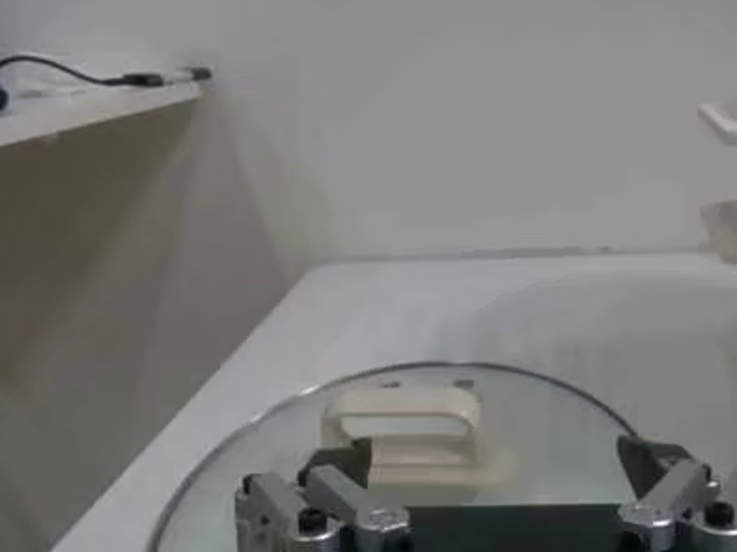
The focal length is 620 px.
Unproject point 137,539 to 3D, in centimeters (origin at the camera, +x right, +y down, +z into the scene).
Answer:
(-13.0, 15.1, 36.6)

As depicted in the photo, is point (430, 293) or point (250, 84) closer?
point (430, 293)

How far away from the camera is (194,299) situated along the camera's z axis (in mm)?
820

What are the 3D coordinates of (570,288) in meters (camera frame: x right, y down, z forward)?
(0.195, 0.011, 0.572)

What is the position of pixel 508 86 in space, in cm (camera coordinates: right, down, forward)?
(14.0, -18.9, 60.5)

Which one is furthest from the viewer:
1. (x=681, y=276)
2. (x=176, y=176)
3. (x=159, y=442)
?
(x=176, y=176)

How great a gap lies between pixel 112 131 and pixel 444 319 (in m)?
0.459

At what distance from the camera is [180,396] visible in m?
0.894

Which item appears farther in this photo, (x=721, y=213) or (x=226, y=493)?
(x=226, y=493)

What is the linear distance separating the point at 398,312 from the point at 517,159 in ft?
0.677

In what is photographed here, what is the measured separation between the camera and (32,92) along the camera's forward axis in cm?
68.4

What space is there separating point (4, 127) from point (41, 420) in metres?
0.648

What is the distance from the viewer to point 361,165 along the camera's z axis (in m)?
0.684

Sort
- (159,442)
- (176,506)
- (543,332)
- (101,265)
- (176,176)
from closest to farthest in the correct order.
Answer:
(176,506) < (159,442) < (543,332) < (176,176) < (101,265)

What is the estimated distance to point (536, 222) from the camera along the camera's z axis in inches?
25.56

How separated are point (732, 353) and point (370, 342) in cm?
29.4

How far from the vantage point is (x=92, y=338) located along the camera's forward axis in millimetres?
896

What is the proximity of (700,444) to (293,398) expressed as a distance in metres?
0.288

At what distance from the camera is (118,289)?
2.786ft

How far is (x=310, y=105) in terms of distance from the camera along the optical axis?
676mm

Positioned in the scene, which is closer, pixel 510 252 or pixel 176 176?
pixel 510 252

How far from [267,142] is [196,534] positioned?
0.455 m

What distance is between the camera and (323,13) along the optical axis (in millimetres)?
635
